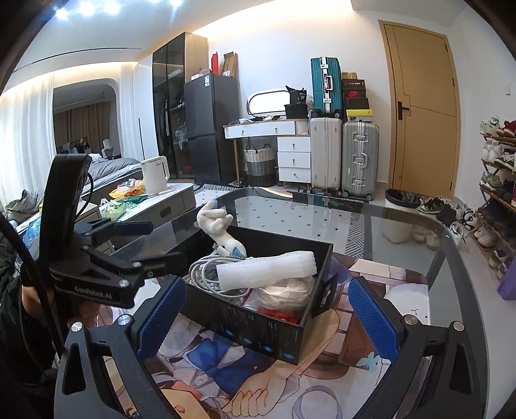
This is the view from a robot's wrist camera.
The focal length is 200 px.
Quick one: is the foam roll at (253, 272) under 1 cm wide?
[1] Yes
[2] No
[2] No
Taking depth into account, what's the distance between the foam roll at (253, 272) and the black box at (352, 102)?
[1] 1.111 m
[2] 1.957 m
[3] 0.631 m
[2] 1.957 m
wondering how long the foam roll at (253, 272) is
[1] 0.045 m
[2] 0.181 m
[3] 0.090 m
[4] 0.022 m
[3] 0.090 m
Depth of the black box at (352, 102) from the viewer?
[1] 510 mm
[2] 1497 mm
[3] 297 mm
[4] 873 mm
[2] 1497 mm
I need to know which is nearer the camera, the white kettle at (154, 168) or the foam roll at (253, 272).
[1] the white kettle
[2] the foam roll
[2] the foam roll
